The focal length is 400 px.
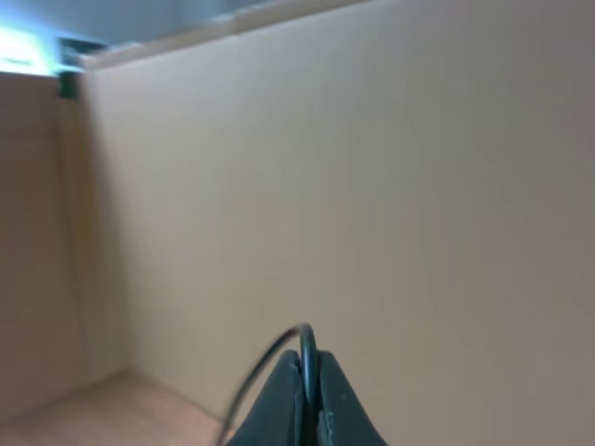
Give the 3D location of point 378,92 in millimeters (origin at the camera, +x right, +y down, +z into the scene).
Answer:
(103, -165, 502)

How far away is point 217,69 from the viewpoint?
2.230 feet

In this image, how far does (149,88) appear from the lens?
2.642 ft

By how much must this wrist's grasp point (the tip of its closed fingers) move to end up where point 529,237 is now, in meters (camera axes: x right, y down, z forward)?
(0.245, -0.019, 0.324)

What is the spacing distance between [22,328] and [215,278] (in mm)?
491

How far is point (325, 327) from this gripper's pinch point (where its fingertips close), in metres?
0.539

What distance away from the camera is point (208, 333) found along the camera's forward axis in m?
0.813

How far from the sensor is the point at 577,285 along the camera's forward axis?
0.397 metres

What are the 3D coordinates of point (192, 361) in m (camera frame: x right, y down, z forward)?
(-0.223, 0.296, 0.866)

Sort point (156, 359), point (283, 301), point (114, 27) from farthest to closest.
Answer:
point (114, 27) > point (156, 359) > point (283, 301)

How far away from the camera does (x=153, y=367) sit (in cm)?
97.6

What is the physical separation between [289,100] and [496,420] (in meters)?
0.500

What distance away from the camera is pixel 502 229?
0.435 m

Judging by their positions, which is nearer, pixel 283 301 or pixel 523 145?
pixel 523 145

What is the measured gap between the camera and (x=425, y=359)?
0.518 m

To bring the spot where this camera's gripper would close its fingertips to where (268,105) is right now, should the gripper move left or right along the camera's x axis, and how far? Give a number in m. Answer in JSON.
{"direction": "left", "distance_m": 0.047}

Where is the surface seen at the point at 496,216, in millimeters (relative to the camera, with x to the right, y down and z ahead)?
(220, -7, 436)

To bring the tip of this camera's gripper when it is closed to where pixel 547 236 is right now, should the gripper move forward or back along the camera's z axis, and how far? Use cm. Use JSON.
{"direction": "forward", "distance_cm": 31.3}

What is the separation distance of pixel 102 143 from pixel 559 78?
35.96 inches

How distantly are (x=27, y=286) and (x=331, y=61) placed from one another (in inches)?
32.89

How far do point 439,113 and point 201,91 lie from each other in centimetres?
43.1

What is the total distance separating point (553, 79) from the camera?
1.261ft

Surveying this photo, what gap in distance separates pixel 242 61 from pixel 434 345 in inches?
19.97

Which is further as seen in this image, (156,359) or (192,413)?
(156,359)

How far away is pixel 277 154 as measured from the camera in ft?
2.045

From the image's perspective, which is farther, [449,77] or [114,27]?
[114,27]

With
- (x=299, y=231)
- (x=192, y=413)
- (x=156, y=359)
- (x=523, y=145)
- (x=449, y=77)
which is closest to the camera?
(x=523, y=145)
